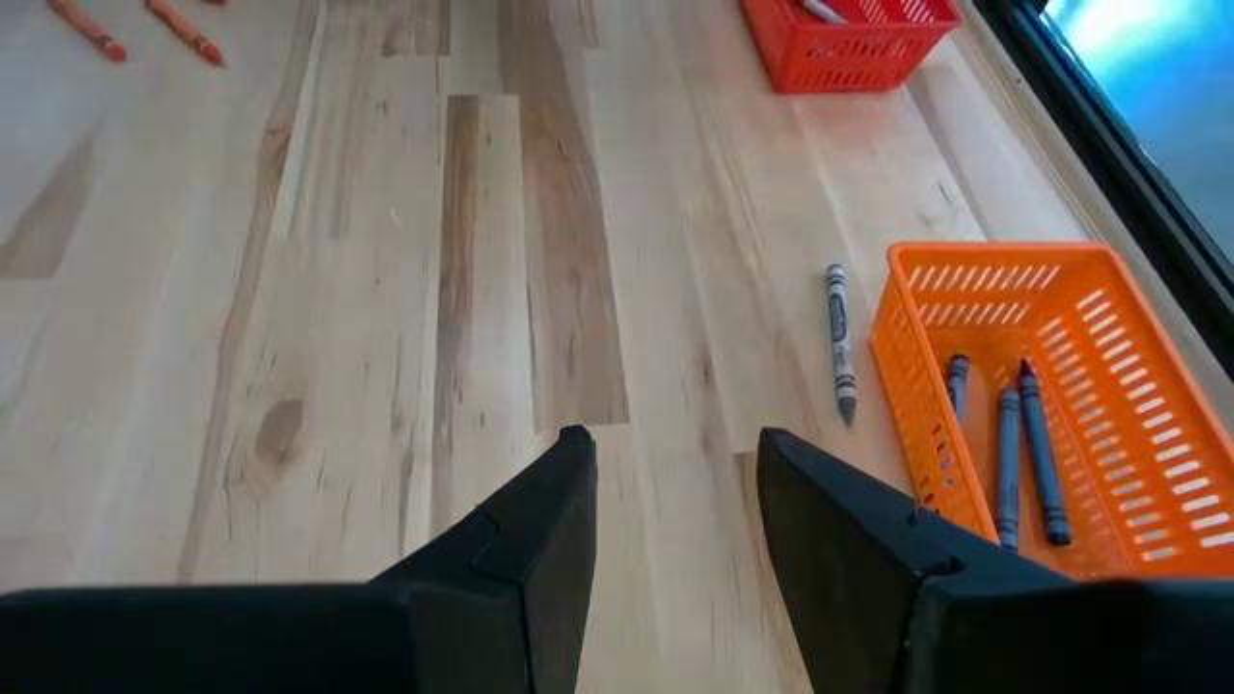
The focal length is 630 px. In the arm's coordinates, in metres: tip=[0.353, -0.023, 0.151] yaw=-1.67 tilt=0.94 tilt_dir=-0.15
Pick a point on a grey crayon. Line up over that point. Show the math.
Grey crayon: at (837, 292)
Where the gripper would land: (628, 618)
Gap right in the picture ≈ 0.108 m
Gap up in the picture ≈ 0.159 m
Picture right, in the arm's axes = (cos(yaw), sin(yaw)) = (cos(-1.67), sin(-1.67)) = (-0.099, -0.995)
Picture up, in the arm's axes = (-sin(yaw), cos(yaw)) = (0.995, -0.099)
Move = gap right × picture right + gap up × picture up = 0.108 × (-0.099, -0.995) + 0.159 × (0.995, -0.099) = (0.148, -0.123) m
New position = tip + move = (0.353, -0.023) + (0.148, -0.123) = (0.501, -0.146) m
Distance to move = √(0.148² + (-0.123)²) = 0.192 m
Already lined up (within 0.02 m)? 0.192 ≥ 0.02, so no
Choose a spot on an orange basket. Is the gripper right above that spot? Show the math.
Orange basket: at (992, 301)
Where the gripper would land: (628, 618)
Gap right in the picture ≈ 0.177 m
Gap up in the picture ≈ 0.142 m
Picture right, in the arm's axes = (cos(yaw), sin(yaw)) = (cos(-1.67), sin(-1.67)) = (-0.099, -0.995)
Picture up, in the arm's axes = (-sin(yaw), cos(yaw)) = (0.995, -0.099)
Move = gap right × picture right + gap up × picture up = 0.177 × (-0.099, -0.995) + 0.142 × (0.995, -0.099) = (0.124, -0.190) m
New position = tip + move = (0.353, -0.023) + (0.124, -0.190) = (0.477, -0.213) m
Distance to move = √(0.124² + (-0.190)²) = 0.227 m
Lined up (within 0.02 m)? 0.227 ≥ 0.02, so no
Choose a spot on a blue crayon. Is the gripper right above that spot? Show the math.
Blue crayon: at (1030, 392)
Where the gripper would land: (628, 618)
Gap right in the picture ≈ 0.195 m
Gap up in the picture ≈ 0.104 m
Picture right, in the arm's axes = (cos(yaw), sin(yaw)) = (cos(-1.67), sin(-1.67)) = (-0.099, -0.995)
Picture up, in the arm's axes = (-sin(yaw), cos(yaw)) = (0.995, -0.099)
Move = gap right × picture right + gap up × picture up = 0.195 × (-0.099, -0.995) + 0.104 × (0.995, -0.099) = (0.084, -0.204) m
New position = tip + move = (0.353, -0.023) + (0.084, -0.204) = (0.437, -0.227) m
Distance to move = √(0.084² + (-0.204)²) = 0.221 m
Lined up (within 0.02 m)? 0.221 ≥ 0.02, so no
